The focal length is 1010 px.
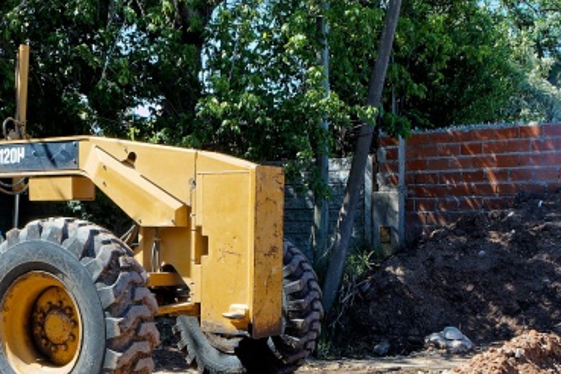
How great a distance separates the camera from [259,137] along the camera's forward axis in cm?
1124

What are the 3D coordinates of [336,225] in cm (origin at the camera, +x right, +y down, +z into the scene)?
(72, 51, 1316)

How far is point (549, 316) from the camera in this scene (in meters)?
11.3

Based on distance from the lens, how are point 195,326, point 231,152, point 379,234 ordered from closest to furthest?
point 195,326, point 231,152, point 379,234

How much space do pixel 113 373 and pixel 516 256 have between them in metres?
6.99

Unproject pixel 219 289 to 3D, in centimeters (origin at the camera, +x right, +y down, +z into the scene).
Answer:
(-40, 67, 659)

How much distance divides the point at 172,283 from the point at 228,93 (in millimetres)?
3998

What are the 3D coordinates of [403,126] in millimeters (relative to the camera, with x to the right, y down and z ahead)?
(1498, -728, 12670)

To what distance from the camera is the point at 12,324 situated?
6.87 metres

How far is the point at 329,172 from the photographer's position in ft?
45.8

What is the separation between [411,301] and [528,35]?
1408 centimetres

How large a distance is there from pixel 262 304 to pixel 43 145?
2.30 metres

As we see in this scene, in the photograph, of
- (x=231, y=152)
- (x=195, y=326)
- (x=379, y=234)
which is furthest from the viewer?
(x=379, y=234)

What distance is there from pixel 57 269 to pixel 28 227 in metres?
0.44

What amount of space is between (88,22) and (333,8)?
107 inches

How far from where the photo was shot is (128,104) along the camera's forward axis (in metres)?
11.9

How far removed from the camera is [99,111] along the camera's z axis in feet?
38.3

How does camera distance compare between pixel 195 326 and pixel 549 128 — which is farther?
pixel 549 128

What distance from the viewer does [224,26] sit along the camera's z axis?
35.6 ft

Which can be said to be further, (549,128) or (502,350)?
(549,128)

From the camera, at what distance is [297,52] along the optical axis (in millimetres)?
10806

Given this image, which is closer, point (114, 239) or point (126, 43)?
point (114, 239)

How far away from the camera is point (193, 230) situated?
22.3 feet
